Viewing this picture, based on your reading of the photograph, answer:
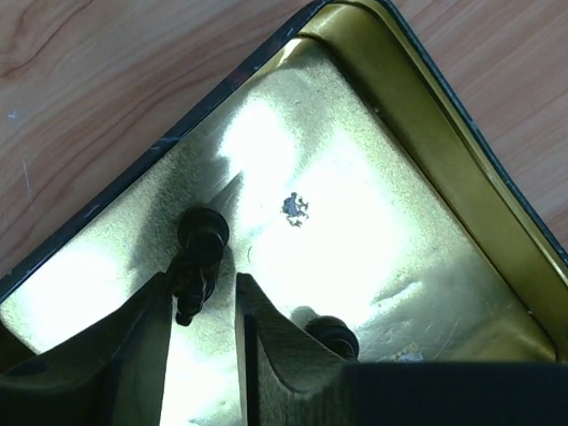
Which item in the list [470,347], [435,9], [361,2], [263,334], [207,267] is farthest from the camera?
[470,347]

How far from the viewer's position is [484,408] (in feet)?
0.109

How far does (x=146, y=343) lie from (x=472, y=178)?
0.105 metres

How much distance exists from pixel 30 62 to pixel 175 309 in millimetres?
94

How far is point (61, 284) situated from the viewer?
153 mm

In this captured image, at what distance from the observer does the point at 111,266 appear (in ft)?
0.511

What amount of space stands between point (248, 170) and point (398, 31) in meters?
0.068

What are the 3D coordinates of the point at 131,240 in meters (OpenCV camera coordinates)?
(-0.053, 0.010, 0.156)

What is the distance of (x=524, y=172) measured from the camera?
0.184 metres

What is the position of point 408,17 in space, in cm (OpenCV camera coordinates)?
(4.2, -6.7, 16.6)

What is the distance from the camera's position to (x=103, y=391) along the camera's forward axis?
2.41 inches

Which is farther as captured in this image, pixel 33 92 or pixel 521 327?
pixel 521 327

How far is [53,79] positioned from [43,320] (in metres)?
0.084

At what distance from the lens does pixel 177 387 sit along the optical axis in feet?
0.551

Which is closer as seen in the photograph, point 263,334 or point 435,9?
point 263,334

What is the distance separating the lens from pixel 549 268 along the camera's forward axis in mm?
143

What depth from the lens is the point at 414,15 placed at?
0.166 meters

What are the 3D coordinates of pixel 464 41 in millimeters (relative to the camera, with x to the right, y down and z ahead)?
(62, -60, 171)

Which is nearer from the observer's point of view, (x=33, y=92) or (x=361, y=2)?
(x=361, y=2)

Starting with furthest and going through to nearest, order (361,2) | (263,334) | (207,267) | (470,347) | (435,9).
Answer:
(470,347), (435,9), (207,267), (361,2), (263,334)

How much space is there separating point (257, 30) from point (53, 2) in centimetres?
6.7

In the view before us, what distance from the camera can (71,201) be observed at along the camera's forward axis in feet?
0.499

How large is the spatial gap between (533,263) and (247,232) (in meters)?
0.090
